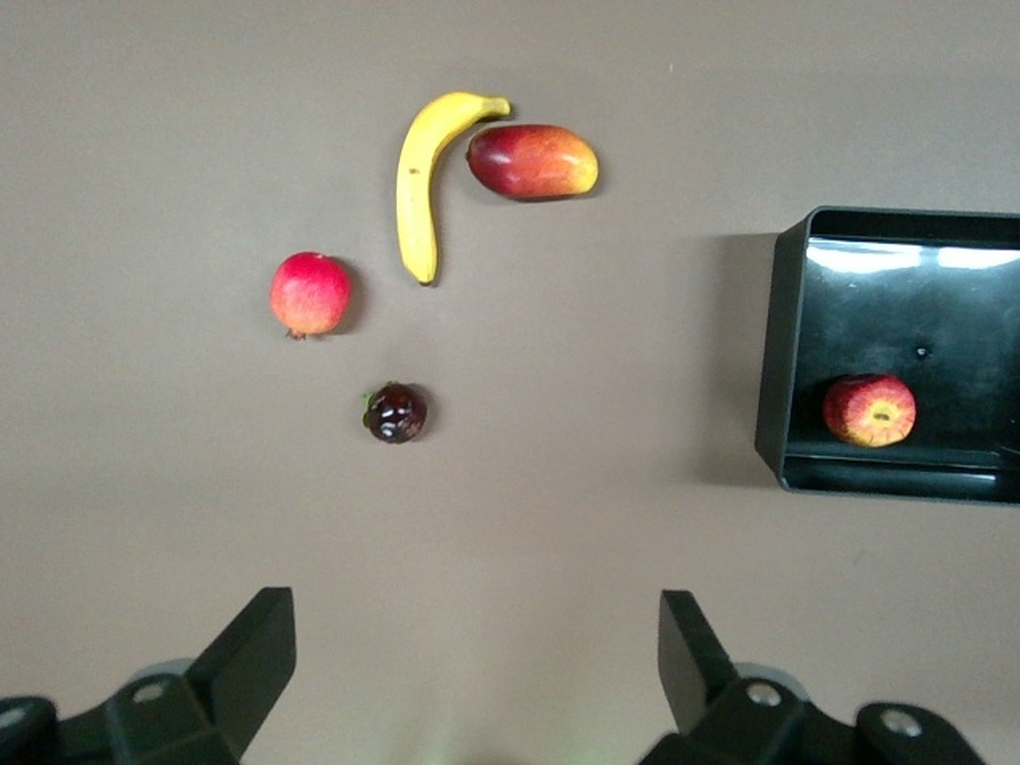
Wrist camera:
I need the image direction: is the box at (904, 294) up or down from the banana in this shot? Down
Which way, left or right, should the pinkish-red round fruit at (309, 290) be dragged across the image to reach the apple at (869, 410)? Right
Toward the pinkish-red round fruit at (309, 290), does the apple need to move up or down in the image? Up
With the pinkish-red round fruit at (309, 290) as the goal, is the required motion of the box at (904, 294) to the left or to the right in the image? Left
Would the robot find the pinkish-red round fruit at (309, 290) narrow enough for its fingers, which open to 1.6 in? Reply YES or NO. NO
